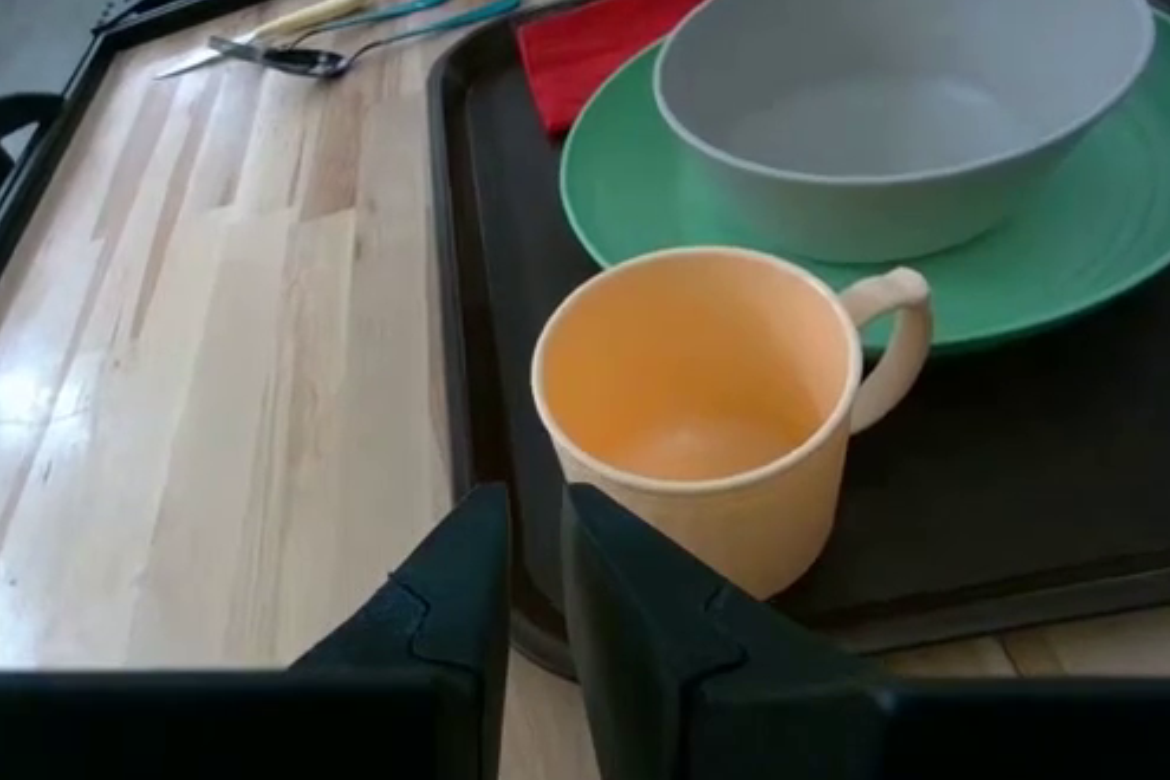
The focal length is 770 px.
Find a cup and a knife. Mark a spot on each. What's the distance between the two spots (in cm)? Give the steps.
Cup: pixel (707, 398), depth: about 26.1 cm
Knife: pixel (343, 3), depth: about 66.2 cm
Offset across the image: about 39.0 cm
Depth offset = 66.2 - 26.1 = 40.1 cm
Distance = sqrt(offset across the image^2 + depth offset^2) = sqrt(39.0^2 + 40.1^2) = 55.9 cm
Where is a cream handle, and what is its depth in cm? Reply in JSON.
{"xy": [885, 291], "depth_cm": 21.3}
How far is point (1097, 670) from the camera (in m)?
0.21
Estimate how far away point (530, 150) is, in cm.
44.1
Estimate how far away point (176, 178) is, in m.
0.56
